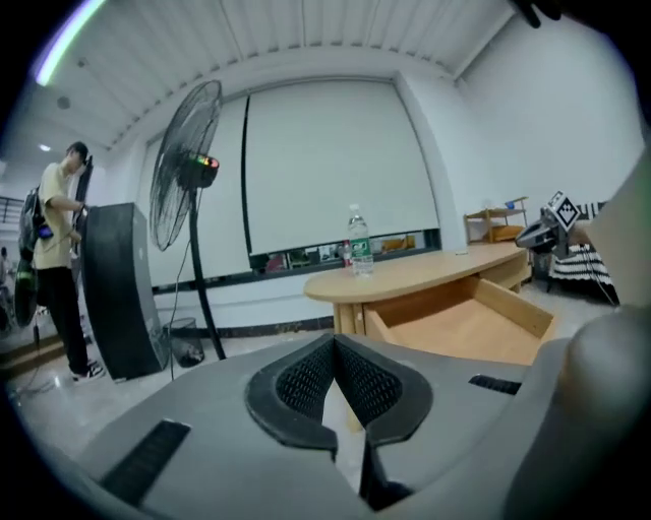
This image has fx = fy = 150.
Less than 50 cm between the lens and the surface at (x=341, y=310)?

yes

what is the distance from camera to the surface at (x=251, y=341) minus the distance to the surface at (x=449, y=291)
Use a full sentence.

The depth of the surface at (x=251, y=341) exceeds that of the surface at (x=449, y=291) by 58.1 cm.

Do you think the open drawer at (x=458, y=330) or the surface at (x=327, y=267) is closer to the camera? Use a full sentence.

In the depth comparison of the open drawer at (x=458, y=330) and the surface at (x=327, y=267), the closer one is the open drawer at (x=458, y=330).

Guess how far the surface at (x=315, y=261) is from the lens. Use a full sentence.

In this image, the depth of the surface at (x=315, y=261) is roughly 127.6 cm.

